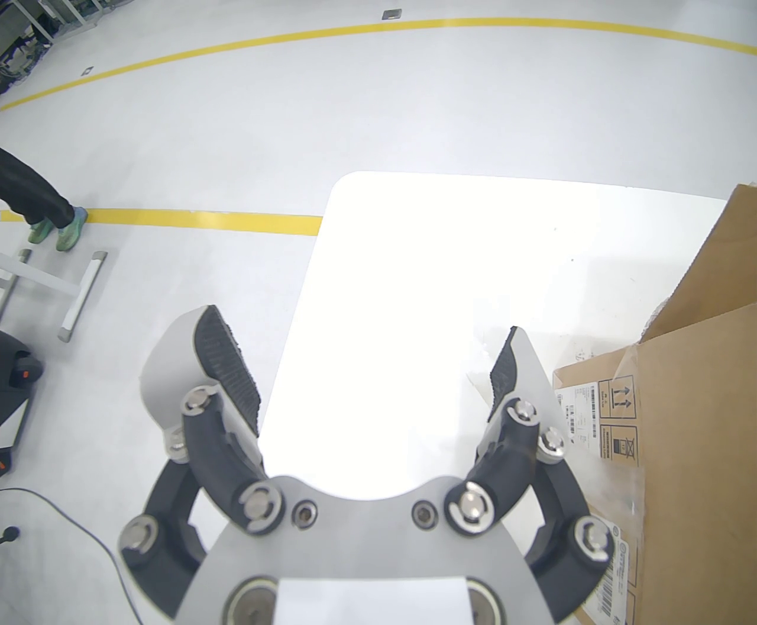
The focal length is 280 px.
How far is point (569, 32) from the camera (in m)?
1.389
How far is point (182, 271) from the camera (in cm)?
127.0
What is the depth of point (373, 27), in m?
1.627
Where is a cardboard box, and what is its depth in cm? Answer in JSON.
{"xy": [674, 398], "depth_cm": 15.3}
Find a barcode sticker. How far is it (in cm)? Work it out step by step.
Position in the image: (576, 402)
Opposite edges: (577, 385), (579, 445)
Apparent span = sqrt((579 - 577)**2 + (445 - 385)**2) = 60 px
True span ~ 5.9 cm
Distance = focal length * true span / apparent span = 280 * 5.9 / 60 = 27.5 cm
